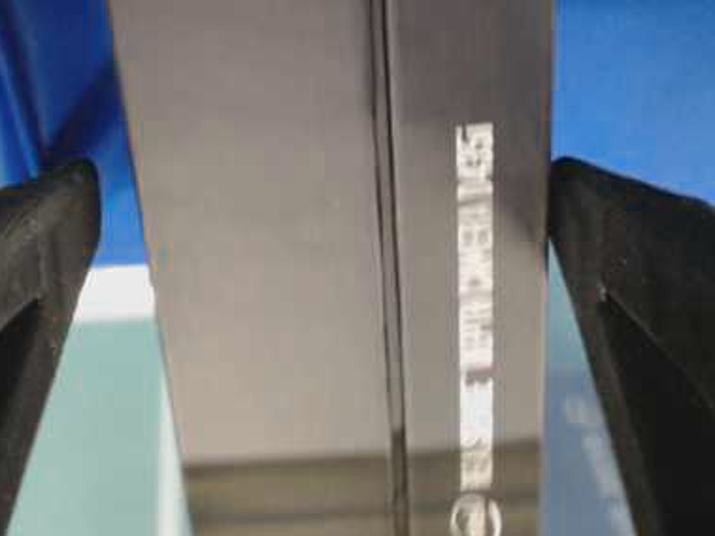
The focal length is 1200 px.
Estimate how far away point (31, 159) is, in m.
0.236
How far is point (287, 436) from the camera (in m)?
0.171
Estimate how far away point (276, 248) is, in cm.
15.4
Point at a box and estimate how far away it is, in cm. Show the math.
Location: (325, 116)
Edges: (131, 123), (549, 123)
Span in the image = 549 − 131 = 418 px
True span ≈ 5.1 cm
Distance = focal length × true span ÷ span in the image = 1200 × 5.1 ÷ 418 = 14.6 cm
